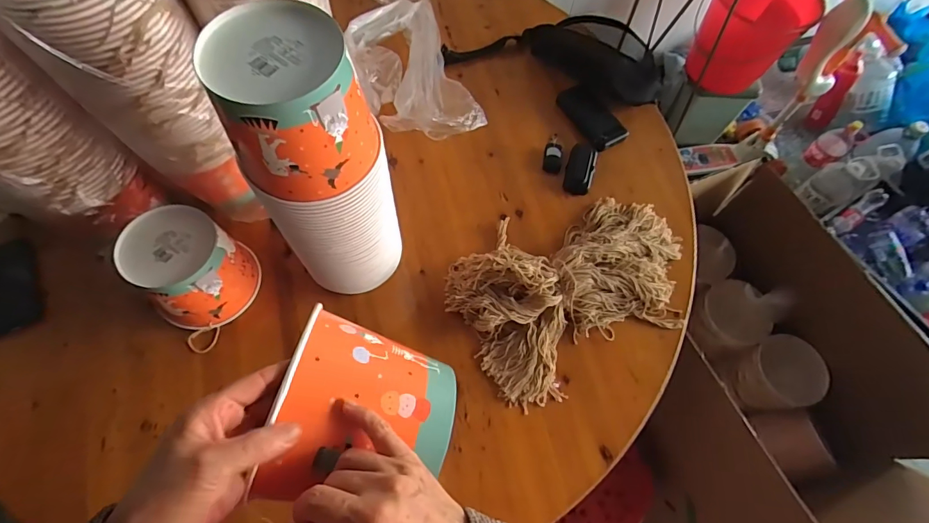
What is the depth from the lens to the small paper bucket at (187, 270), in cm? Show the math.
Edges: (138, 216), (238, 317)
Actual size across the view ≈ 21.8 cm
Apparent size = √((238 - 138)² + (317 - 216)²) = 142 px
Focal length ≈ 440 px
Distance = focal length × actual size / apparent size = 440 × 21.8 / 142 = 67.5 cm
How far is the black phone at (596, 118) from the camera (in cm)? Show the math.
Edges: (567, 89), (614, 145)
Actual size across the view ≈ 15.2 cm
Apparent size = √((614 - 567)² + (145 - 89)²) = 73 px
Distance = focal length × actual size / apparent size = 440 × 15.2 / 73 = 91.6 cm
